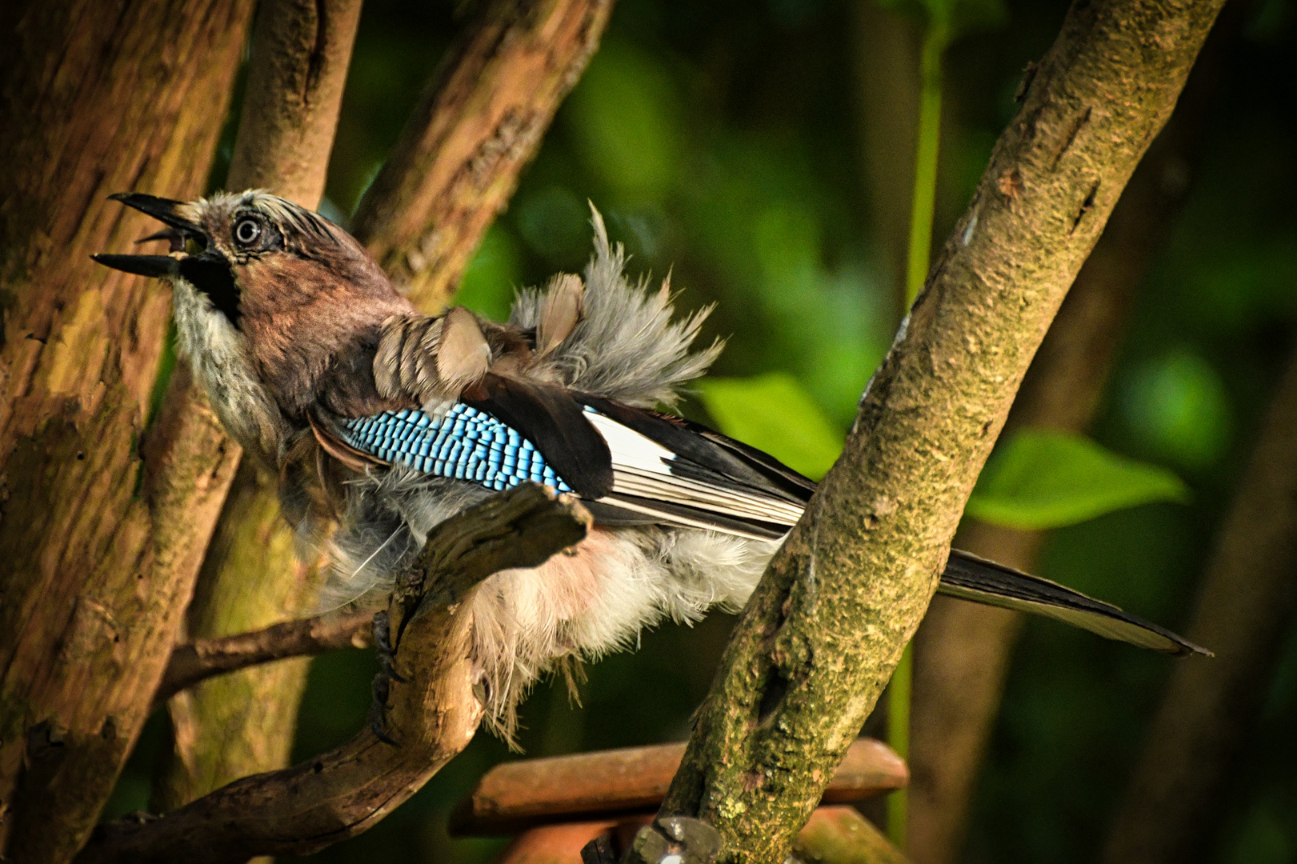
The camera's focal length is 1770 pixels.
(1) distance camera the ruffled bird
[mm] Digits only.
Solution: 482
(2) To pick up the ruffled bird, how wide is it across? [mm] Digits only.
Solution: 146
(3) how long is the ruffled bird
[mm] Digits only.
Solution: 330
